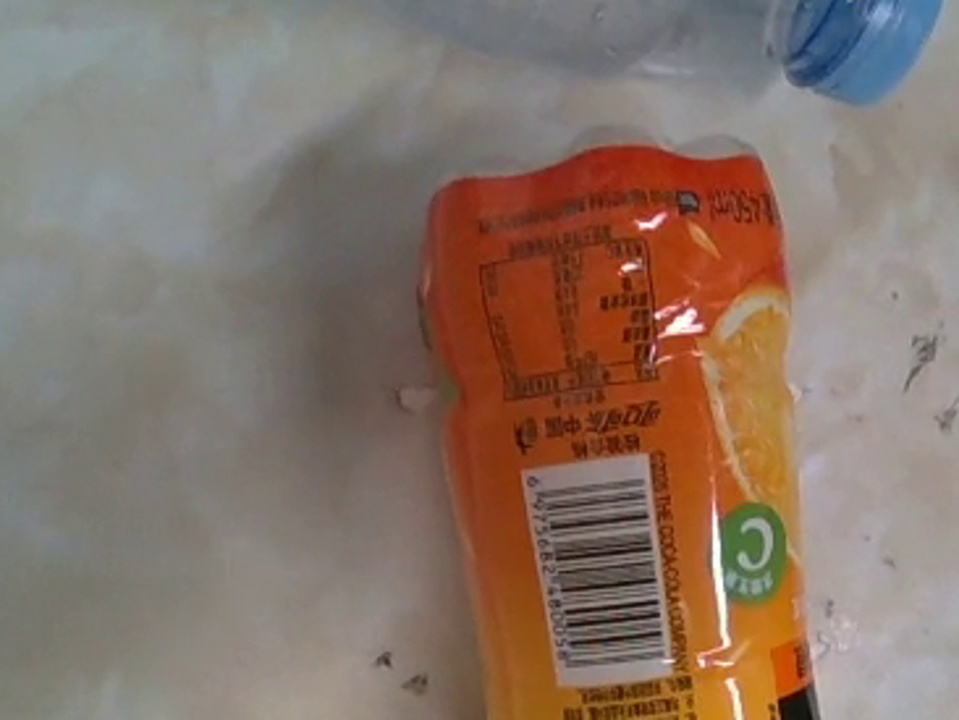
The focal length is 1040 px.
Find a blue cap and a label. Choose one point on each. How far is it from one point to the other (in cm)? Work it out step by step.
Blue cap: pixel (868, 9), depth ≈ 19.0 cm
Label: pixel (606, 299), depth ≈ 14.9 cm
Difference across the image ≈ 8.0 cm
Depth difference = 19.0 - 14.9 = 4.1 cm
Distance = √(difference across the image² + depth difference²) = √(8.0² + 4.1²) = 9.0 cm
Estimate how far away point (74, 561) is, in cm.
17.9
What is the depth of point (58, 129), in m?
0.182
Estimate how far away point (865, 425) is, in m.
0.235
